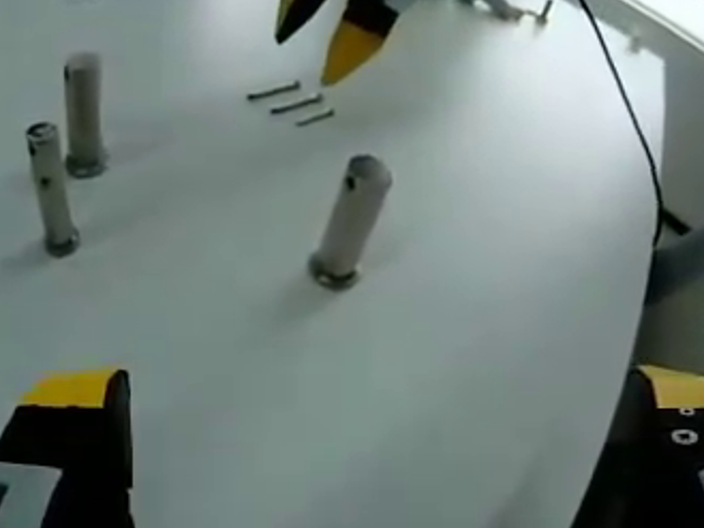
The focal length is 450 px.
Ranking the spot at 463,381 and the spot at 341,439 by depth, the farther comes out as the spot at 463,381.
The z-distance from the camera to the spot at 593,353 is 9.2 inches.
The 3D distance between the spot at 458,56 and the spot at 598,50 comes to 26.8 inches.
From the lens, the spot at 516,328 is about 9.2 inches away.
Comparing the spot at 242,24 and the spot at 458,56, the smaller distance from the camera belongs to the spot at 242,24.
